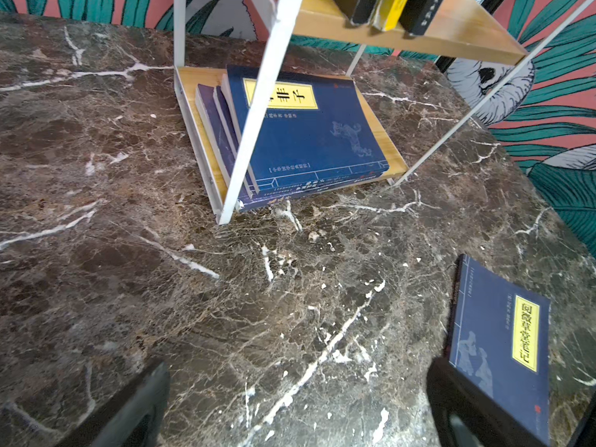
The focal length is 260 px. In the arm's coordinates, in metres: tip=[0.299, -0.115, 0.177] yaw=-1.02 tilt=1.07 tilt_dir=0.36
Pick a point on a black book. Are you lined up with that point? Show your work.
Black book: pixel (417, 21)
Where the gripper would land if lowered straight down: (232, 391)
Offset right in the image ≈ 0.064 m
Offset up in the image ≈ 0.178 m
Image right, in the arm's axes = (cos(yaw), sin(yaw)) = (cos(-1.02), sin(-1.02)) = (0.523, -0.852)
Image up, in the arm's axes = (-sin(yaw), cos(yaw)) = (0.852, 0.523)
Move = offset right × image right + offset up × image up = 0.064 × (0.523, -0.852) + 0.178 × (0.852, 0.523) = (0.185, 0.039) m
Target = tip + move = (0.299, -0.115) + (0.185, 0.039) = (0.484, -0.076) m
Distance to move = √(0.185² + 0.039²) = 0.189 m
Lined up (within 0.02 m)? 0.189 ≥ 0.02, so no
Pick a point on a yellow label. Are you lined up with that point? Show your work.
Yellow label: pixel (526, 309)
Where the gripper would land if lowered straight down: (232, 391)
Offset right in the image ≈ 0.400 m
Offset up in the image ≈ 0.092 m
Image right, in the arm's axes = (cos(yaw), sin(yaw)) = (cos(-1.02), sin(-1.02)) = (0.523, -0.852)
Image up, in the arm's axes = (-sin(yaw), cos(yaw)) = (0.852, 0.523)
Move = offset right × image right + offset up × image up = 0.400 × (0.523, -0.852) + 0.092 × (0.852, 0.523) = (0.288, -0.293) m
Target = tip + move = (0.299, -0.115) + (0.288, -0.293) = (0.587, -0.408) m
Distance to move = √(0.288² + (-0.293)²) = 0.411 m
Lined up (within 0.02 m)? 0.411 ≥ 0.02, so no
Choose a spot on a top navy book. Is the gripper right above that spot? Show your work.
Top navy book: pixel (315, 146)
Where the gripper would land if lowered straight down: (232, 391)
Offset right in the image ≈ 0.058 m
Offset up in the image ≈ 0.222 m
Image right, in the arm's axes = (cos(yaw), sin(yaw)) = (cos(-1.02), sin(-1.02)) = (0.523, -0.852)
Image up, in the arm's axes = (-sin(yaw), cos(yaw)) = (0.852, 0.523)
Move = offset right × image right + offset up × image up = 0.058 × (0.523, -0.852) + 0.222 × (0.852, 0.523) = (0.219, 0.067) m
Target = tip + move = (0.299, -0.115) + (0.219, 0.067) = (0.518, -0.048) m
Distance to move = √(0.219² + 0.067²) = 0.229 m
Lined up (within 0.02 m)? 0.229 ≥ 0.02, so no
